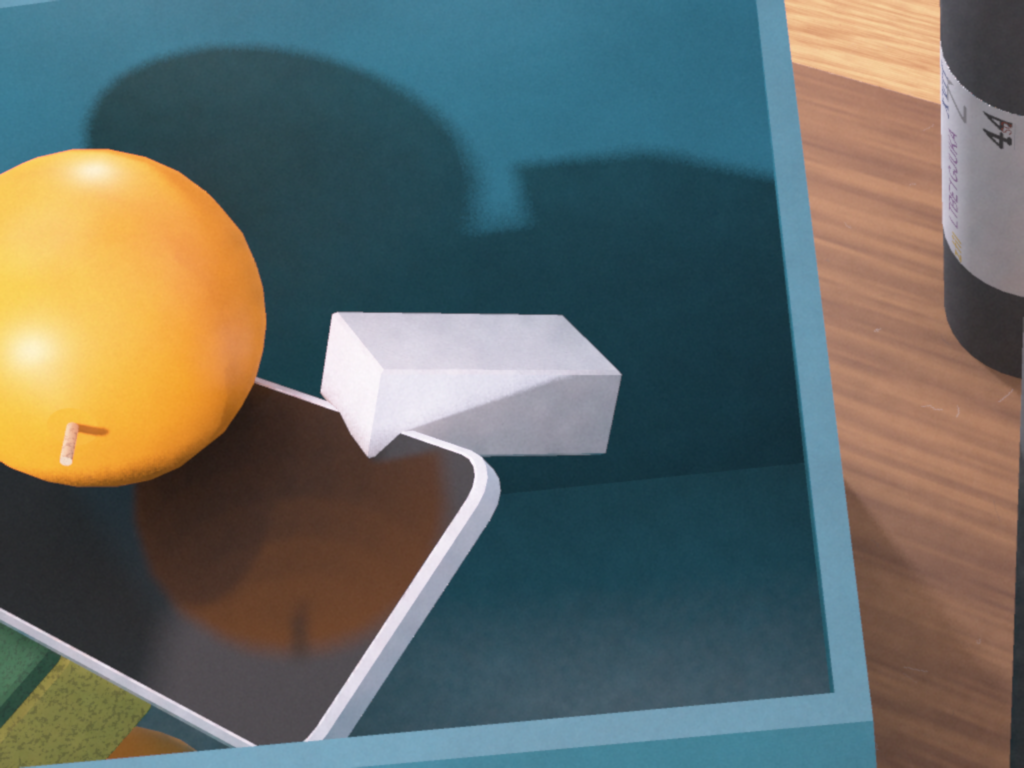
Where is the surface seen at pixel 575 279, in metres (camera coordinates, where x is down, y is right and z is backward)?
(-0.027, 0.016, -0.593)

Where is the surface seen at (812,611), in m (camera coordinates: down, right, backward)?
(0.063, 0.083, -0.636)

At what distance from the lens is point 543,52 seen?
525mm

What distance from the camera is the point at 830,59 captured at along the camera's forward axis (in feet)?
5.281

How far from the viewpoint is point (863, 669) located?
0.382 m

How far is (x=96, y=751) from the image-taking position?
541mm

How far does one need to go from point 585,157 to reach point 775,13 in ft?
0.306

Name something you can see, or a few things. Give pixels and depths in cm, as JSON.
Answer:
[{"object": "block", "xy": [471, 382], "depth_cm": 48.3}]

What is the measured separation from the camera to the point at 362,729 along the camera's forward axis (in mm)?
637

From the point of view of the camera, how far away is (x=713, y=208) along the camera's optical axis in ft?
1.872

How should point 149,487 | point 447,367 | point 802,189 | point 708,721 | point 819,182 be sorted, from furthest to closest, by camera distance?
point 819,182, point 149,487, point 447,367, point 802,189, point 708,721

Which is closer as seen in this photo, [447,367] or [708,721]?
[708,721]

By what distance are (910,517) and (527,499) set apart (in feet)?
0.364

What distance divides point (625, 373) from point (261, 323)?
15.6cm

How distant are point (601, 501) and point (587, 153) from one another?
0.146 meters

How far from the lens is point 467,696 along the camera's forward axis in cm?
63.8

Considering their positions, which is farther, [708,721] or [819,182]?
[819,182]

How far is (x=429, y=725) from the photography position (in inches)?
24.98
